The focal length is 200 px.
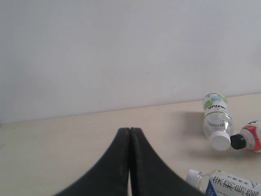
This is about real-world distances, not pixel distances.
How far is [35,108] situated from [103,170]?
70.3cm

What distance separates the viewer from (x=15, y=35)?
0.600 meters

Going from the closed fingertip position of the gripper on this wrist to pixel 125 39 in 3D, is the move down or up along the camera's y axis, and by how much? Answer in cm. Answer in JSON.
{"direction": "up", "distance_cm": 18.6}

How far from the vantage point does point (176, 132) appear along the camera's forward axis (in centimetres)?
56.0

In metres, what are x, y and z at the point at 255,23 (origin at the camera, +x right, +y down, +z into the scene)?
(0.400, -0.209, 0.647)

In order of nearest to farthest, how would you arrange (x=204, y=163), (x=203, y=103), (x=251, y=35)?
(x=204, y=163) → (x=203, y=103) → (x=251, y=35)

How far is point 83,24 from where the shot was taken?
0.602m

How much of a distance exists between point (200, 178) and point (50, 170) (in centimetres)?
32.7

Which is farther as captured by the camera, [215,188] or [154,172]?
[215,188]

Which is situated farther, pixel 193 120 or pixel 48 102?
pixel 48 102

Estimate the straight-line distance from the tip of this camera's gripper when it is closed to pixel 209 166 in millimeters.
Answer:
372

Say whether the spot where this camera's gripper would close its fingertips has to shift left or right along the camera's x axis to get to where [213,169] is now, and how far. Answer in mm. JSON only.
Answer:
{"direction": "right", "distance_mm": 171}

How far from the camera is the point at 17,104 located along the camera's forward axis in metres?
0.687

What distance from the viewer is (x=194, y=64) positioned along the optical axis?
68.5cm

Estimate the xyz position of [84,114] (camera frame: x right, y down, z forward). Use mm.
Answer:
(-163, 93, 718)

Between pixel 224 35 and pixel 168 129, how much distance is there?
1.173 feet

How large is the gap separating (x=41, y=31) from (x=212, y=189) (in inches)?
22.93

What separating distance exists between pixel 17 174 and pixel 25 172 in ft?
0.061

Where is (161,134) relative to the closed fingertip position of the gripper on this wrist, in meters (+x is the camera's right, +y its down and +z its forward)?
(0.084, 0.094, 0.435)

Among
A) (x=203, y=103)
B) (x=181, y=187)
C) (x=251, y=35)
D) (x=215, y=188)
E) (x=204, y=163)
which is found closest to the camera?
(x=181, y=187)

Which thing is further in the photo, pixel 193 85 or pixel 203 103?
pixel 193 85

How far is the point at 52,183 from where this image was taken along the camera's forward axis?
42.9cm

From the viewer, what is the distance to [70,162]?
48.5cm

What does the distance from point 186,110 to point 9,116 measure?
61.0cm

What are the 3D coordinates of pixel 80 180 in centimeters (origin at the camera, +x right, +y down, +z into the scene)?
(-1.6, 3.0, 6.6)

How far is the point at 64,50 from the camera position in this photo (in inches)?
24.73

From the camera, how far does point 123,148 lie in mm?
90
